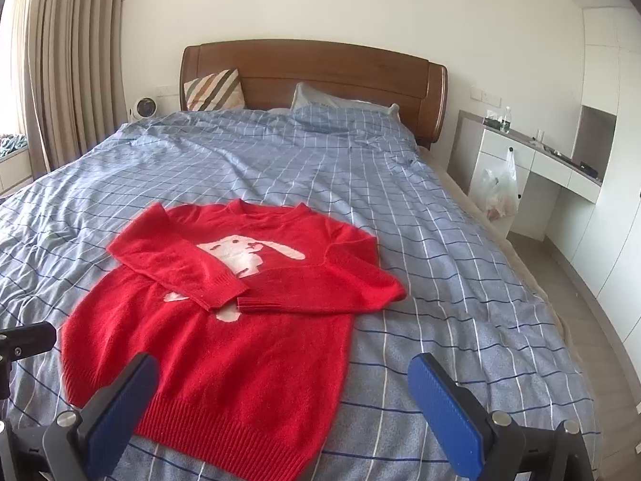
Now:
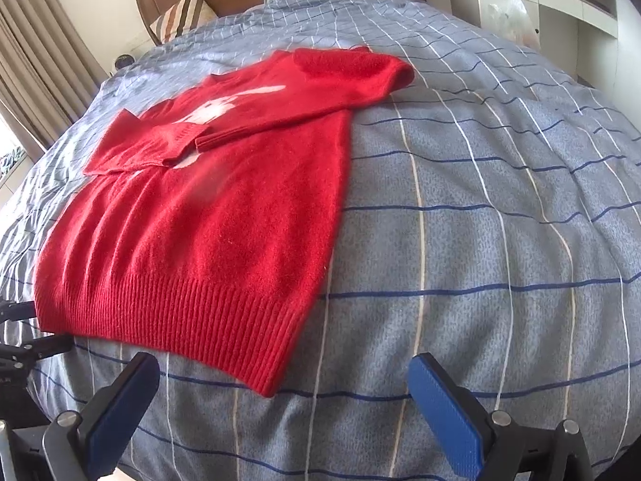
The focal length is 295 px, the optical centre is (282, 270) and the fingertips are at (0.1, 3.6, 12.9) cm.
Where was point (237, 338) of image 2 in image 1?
[263, 465]
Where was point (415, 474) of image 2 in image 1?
out of view
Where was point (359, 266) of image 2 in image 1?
[342, 438]
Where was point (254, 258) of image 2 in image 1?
[282, 421]
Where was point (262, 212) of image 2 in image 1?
[291, 392]
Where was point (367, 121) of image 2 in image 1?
[363, 327]
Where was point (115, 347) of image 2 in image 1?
[153, 445]
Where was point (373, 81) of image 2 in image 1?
[376, 293]
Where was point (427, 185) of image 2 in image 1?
[390, 394]
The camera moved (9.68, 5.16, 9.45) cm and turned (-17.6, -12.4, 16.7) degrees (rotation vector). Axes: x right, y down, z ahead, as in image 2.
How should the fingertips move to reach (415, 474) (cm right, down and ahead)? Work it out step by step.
Match in image 1: out of view, so can't triangulate
Depth by eye ≈ 11.5 cm
Right of the camera ≈ 7.0 cm
Down from the camera ≈ 10.6 cm
Offset = (right, down, depth) − fingertips = (7.0, 10.6, 11.5) − (0.1, 3.6, 12.9) = (6.9, 7.0, -1.4) cm
Between the fingers? no
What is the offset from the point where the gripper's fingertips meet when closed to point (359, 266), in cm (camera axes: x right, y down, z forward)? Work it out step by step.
Match in image 1: (342, 438)
Lens distortion: too large to triangulate
Depth by eye ≈ 14.6 cm
Right of the camera = (x − centre x) × depth ÷ focal length = (359 − 282) × 14.6 ÷ 295 = 3.8 cm
Down from the camera = (y − centre y) × depth ÷ focal length = (266 − 270) × 14.6 ÷ 295 = -0.2 cm
Offset = (right, down, depth) − fingertips = (3.8, -0.2, 14.6) − (0.1, 3.6, 12.9) = (3.7, -3.8, 1.7) cm
Between the fingers? no
